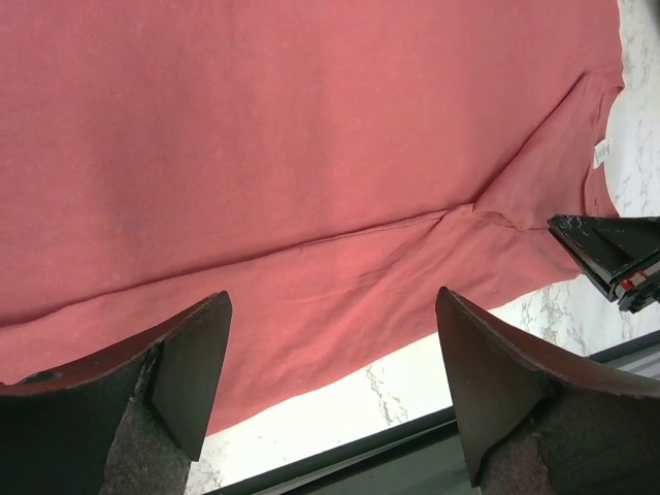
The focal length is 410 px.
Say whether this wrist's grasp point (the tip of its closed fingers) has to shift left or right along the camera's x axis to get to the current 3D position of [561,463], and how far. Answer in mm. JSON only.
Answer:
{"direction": "right", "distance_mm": 40}

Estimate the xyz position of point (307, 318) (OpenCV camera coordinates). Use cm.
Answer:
(-2.1, 5.3, 31.0)

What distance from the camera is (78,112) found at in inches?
8.67

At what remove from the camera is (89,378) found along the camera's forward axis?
0.070m

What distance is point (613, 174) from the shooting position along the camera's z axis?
500 mm

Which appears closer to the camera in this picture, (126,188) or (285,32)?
(126,188)

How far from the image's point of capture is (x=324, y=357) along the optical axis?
0.320m

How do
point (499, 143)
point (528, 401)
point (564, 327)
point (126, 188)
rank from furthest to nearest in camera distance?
point (564, 327) → point (499, 143) → point (126, 188) → point (528, 401)

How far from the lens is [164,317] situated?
0.847ft

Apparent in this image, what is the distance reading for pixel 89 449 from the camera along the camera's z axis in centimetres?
6.5

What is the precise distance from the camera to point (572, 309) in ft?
1.652

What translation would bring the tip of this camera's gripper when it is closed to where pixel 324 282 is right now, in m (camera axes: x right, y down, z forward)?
(-0.007, 0.007, 0.162)

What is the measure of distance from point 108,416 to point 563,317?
1.759 ft

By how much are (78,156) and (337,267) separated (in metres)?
0.184

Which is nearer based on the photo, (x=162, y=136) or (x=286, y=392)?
(x=162, y=136)

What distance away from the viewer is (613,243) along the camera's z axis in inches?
13.59

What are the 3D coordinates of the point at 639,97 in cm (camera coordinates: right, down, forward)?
(38.3, -19.1, 50.3)

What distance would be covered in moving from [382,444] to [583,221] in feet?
0.919

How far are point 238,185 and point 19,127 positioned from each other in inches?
4.71

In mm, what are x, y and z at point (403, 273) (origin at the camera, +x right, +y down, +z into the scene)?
(58, 21, 346)

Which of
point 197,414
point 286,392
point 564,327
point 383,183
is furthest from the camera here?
point 564,327

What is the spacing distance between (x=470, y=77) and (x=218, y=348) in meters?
0.330

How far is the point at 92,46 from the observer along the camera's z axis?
219 millimetres

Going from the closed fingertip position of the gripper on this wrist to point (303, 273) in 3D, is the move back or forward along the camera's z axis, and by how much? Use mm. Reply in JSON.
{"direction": "forward", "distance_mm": 152}

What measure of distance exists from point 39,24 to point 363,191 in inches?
8.62

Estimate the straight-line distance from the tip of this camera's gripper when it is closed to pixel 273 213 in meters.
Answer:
0.148
